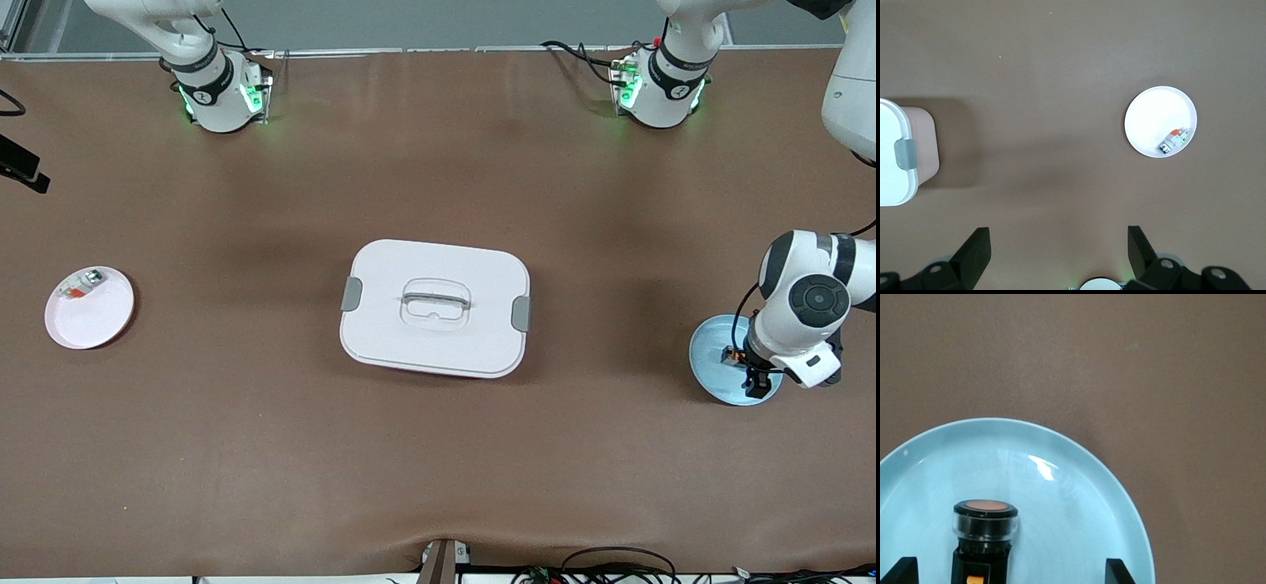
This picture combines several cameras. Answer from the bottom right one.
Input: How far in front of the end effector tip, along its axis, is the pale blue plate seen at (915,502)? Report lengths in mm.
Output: 36 mm.
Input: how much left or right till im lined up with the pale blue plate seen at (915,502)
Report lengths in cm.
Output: Left: 6.2 cm.
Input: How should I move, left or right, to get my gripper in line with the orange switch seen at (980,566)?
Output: Left.
